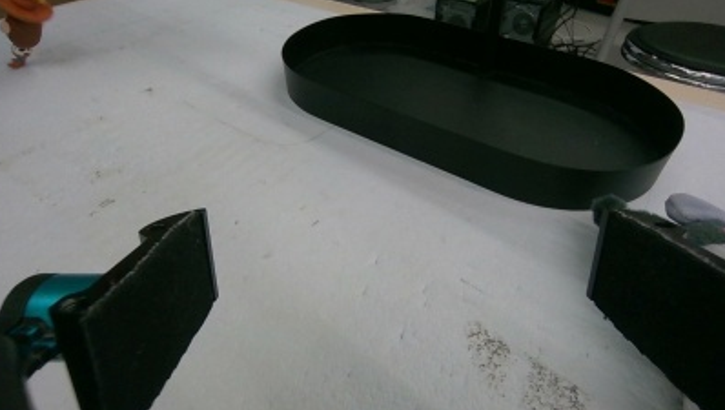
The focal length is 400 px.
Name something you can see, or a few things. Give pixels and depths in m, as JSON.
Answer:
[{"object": "plush", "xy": [702, 212], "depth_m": 0.164}, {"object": "tray", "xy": [408, 143], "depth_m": 0.259}]

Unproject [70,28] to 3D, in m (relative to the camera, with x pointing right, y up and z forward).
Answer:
(-0.336, 0.203, 0.449)

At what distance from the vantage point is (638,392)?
0.504ft

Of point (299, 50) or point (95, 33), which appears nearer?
point (299, 50)

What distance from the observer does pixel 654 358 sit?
0.075m

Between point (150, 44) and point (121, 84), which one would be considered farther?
point (150, 44)

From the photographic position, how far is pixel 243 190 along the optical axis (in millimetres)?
241

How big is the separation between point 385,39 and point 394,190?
0.695 feet

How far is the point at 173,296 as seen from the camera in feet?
0.239

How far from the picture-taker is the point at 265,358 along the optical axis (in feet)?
0.536

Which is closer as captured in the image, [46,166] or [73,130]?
[46,166]

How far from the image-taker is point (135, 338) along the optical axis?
6.2 cm

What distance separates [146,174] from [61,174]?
0.057 m

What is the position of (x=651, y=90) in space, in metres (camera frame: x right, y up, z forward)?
(0.199, 0.079, 0.274)

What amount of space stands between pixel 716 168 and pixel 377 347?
255mm

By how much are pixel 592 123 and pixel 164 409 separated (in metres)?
0.319

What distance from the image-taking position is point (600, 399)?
0.152 meters

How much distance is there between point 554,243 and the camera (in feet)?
0.688
